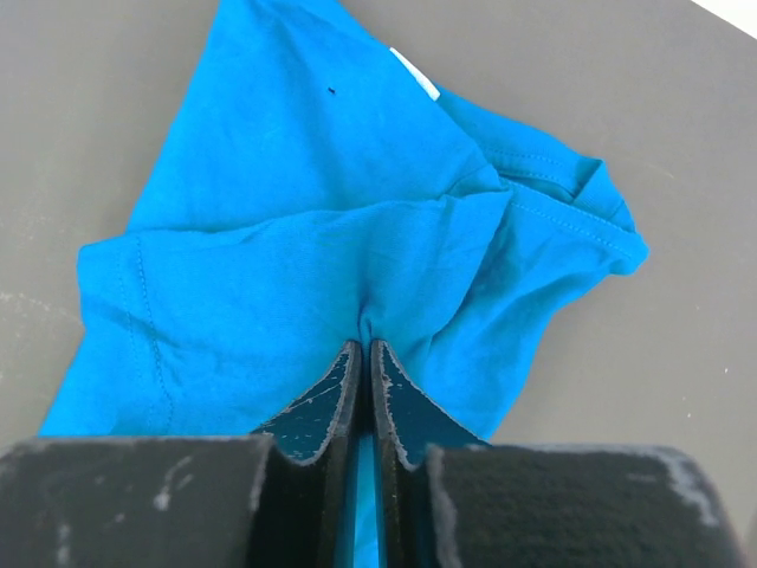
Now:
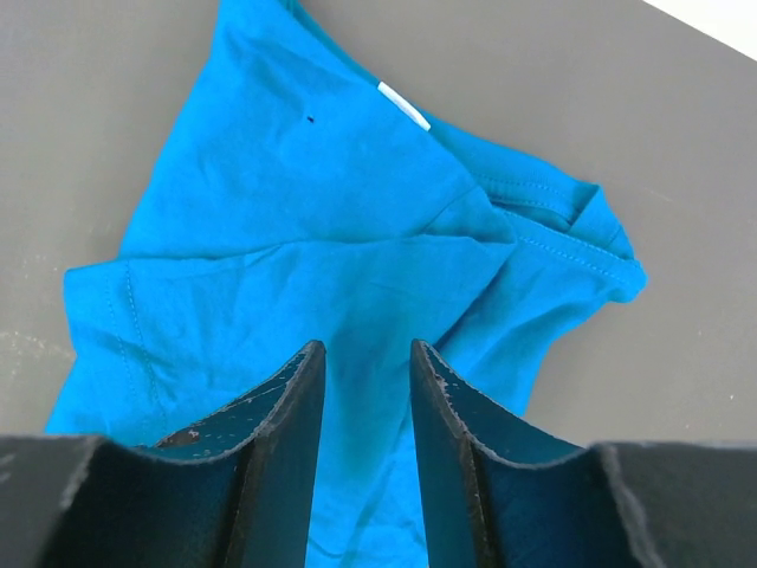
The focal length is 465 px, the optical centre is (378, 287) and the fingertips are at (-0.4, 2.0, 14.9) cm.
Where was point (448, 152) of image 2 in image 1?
[455, 122]
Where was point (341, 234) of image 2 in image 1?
[354, 203]
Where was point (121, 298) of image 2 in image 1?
[131, 272]
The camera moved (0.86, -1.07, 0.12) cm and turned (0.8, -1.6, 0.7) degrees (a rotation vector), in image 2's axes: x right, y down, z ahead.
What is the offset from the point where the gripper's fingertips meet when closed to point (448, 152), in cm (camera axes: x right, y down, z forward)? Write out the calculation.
In image 1: (455, 122)
Lens distortion: small
With the camera's turn undone = (455, 122) rotated by (-0.8, 1.6, -0.7) degrees = (466, 127)
Parallax in y = 127 - 152 = -25 px
Pixels from centre = 127 - 287 = -160 px
Depth = (focal length · move down - pixels from centre · move ahead) / parallax = (465 · (-1.07) - (-160) · 0.12) / (-25) = (-497.55 - (-19.2)) / (-25) = -478.35 / (-25) = 19.1 cm
Right of the camera = (x - centre x) · depth / focal length = (448 - 378) · 19.1 / 465 = 2.9 cm
Down from the camera = (y - centre y) · depth / focal length = (152 - 287) · 19.1 / 465 = -5.5 cm
Offset = (right, down, depth) - fingertips = (2.9, -5.5, 19.1) - (-0.4, 2.0, 14.9) = (3.3, -7.5, 4.2) cm
Is that point where the fingertips would close? no
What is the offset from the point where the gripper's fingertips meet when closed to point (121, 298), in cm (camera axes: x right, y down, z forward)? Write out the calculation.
In image 1: (131, 272)
Lens distortion: small
With the camera's turn undone = (131, 272) rotated by (-0.8, 1.6, -0.7) degrees = (147, 282)
Parallax in x = 147 - 121 = 26 px
Pixels from centre = 147 - 378 = -231 px
Depth = (focal length · move right - pixels from centre · move ahead) / parallax = (465 · 0.86 - (-231) · 0.12) / 26 = (399.9 - (-27.72)) / 26 = 427.62 / 26 = 16.4 cm
Right of the camera = (x - centre x) · depth / focal length = (121 - 378) · 16.4 / 465 = -9.1 cm
Down from the camera = (y - centre y) · depth / focal length = (298 - 287) · 16.4 / 465 = 0.4 cm
Offset = (right, down, depth) - fingertips = (-9.1, 0.4, 16.4) - (-0.4, 2.0, 14.9) = (-8.7, -1.6, 1.5) cm
Is that point where the fingertips would close? no
